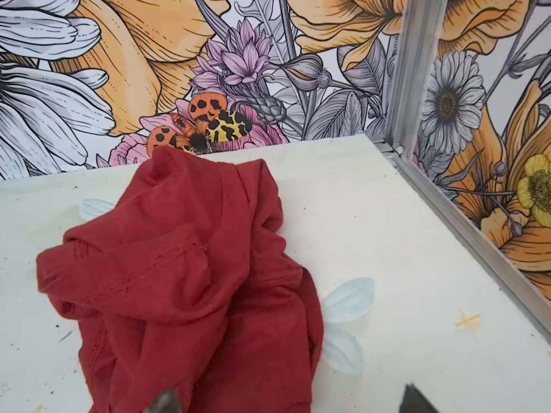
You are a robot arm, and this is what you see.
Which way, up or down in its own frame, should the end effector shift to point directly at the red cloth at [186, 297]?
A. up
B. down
B
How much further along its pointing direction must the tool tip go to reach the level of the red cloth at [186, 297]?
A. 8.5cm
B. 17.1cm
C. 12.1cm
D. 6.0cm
A
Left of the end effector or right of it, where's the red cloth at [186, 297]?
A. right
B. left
B
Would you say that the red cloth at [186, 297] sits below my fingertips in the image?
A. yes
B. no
B
